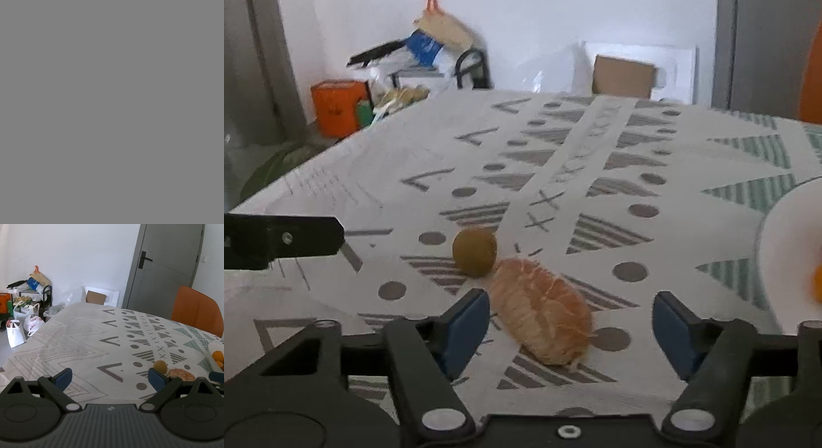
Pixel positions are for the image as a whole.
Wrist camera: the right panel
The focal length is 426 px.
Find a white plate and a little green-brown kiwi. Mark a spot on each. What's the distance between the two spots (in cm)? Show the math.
White plate: pixel (785, 230), depth ~ 20.0 cm
Little green-brown kiwi: pixel (475, 251), depth ~ 22.6 cm
Gap across the image ~ 16.3 cm
Depth gap = 22.6 - 20.0 = 2.6 cm
Total distance = sqrt(gap across the image**2 + depth gap**2) = sqrt(16.3**2 + 2.6**2) = 16.5 cm
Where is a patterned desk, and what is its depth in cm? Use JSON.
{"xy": [614, 139], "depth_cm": 36.6}
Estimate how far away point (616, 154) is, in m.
0.340
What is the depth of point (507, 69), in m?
1.835
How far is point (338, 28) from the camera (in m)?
2.080
